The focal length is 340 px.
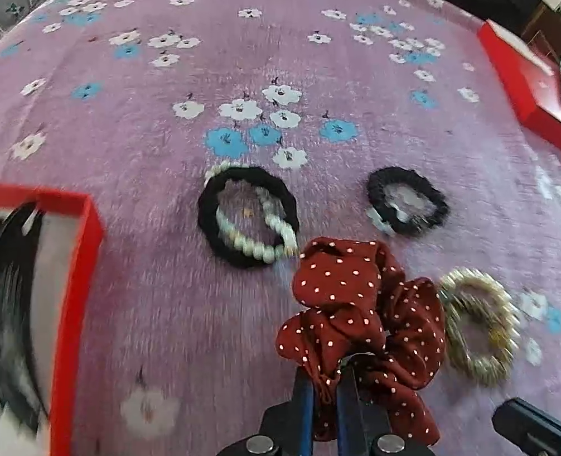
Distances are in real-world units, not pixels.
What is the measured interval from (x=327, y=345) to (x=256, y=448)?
0.048 metres

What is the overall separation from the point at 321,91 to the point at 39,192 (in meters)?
0.204

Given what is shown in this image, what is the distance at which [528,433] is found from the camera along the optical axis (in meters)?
0.109

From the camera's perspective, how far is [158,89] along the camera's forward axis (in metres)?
0.226

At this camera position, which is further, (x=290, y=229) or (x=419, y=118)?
(x=419, y=118)

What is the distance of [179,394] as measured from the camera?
0.448 ft

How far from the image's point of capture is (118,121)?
206mm

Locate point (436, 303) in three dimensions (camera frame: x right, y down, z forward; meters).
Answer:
(0.070, 0.033, 0.140)

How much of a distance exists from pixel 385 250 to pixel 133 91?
20.6 centimetres

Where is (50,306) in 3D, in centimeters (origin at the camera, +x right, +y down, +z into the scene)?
(-11.6, 3.2, 13.9)

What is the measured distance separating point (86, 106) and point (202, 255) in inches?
5.98

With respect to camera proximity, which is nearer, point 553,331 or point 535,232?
point 553,331

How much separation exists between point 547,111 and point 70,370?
467mm

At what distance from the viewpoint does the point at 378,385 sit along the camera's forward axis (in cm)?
10.7

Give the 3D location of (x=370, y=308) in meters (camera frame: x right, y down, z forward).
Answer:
(0.032, 0.029, 0.118)

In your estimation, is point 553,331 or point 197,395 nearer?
point 197,395

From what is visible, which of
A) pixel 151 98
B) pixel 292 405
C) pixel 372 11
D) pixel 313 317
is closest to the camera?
pixel 292 405

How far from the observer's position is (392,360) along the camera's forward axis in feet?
0.388

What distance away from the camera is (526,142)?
294 mm

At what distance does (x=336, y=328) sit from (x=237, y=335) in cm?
5.9

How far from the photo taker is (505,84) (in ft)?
1.130

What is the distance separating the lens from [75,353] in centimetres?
13.0

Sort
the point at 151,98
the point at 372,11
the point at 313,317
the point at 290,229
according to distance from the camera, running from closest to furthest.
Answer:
1. the point at 313,317
2. the point at 290,229
3. the point at 151,98
4. the point at 372,11
